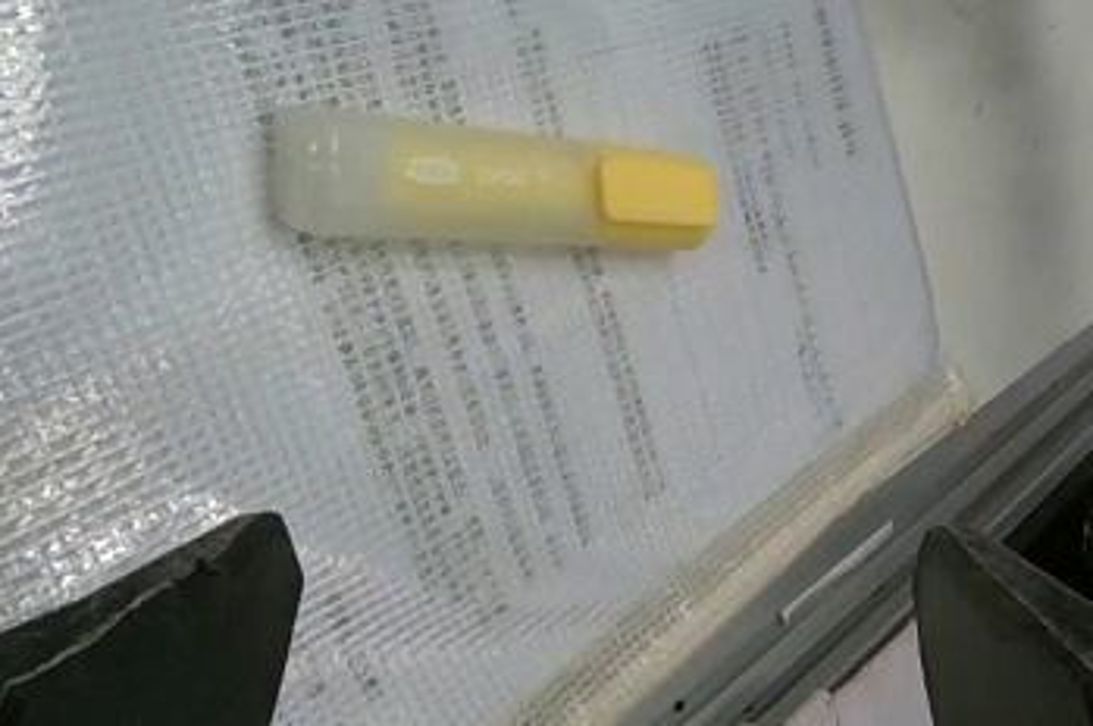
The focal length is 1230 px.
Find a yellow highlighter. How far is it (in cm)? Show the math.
Location: (349, 173)
Opposite edges: (492, 243), (498, 134)
Size in the image = √((498 − 492)² + (243 − 134)²) = 109 px
True size ≈ 2.2 cm
Distance from the camera = focal length × true size / size in the image = 1230 × 2.2 / 109 = 24.8 cm
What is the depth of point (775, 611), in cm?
35.7
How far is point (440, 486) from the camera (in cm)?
25.5
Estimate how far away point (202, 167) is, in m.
0.21
